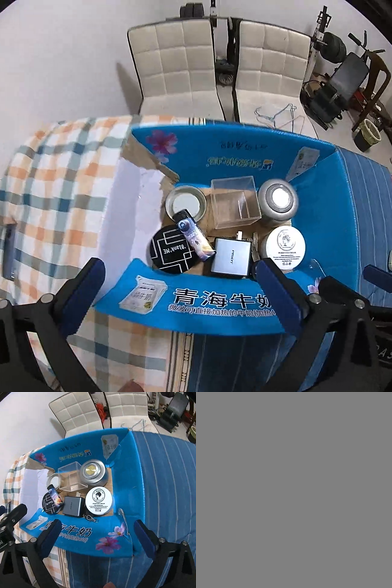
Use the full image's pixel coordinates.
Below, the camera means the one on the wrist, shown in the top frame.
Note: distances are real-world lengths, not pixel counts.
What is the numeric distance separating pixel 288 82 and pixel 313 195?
85.8 cm

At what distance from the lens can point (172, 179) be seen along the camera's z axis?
31.3 cm

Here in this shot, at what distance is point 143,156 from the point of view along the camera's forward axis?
27.0cm

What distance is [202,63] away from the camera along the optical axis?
730 millimetres

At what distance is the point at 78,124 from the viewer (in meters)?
0.393

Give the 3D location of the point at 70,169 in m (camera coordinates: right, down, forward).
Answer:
(-0.278, -0.065, 0.344)

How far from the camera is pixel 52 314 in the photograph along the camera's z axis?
0.049m

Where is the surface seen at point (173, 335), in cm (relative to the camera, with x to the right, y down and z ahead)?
(-3.1, 22.0, 23.2)

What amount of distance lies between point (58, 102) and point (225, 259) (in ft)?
2.371

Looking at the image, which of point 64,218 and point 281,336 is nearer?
point 281,336

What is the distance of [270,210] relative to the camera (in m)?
0.245

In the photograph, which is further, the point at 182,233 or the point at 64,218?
the point at 64,218

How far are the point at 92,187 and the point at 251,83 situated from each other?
2.989ft

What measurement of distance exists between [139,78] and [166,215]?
0.824 metres

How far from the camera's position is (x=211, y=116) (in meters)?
0.783

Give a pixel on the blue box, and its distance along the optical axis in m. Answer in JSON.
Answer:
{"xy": [326, 193], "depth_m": 0.237}

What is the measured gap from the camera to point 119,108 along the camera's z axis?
926 mm

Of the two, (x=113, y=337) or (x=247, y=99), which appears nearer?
(x=113, y=337)
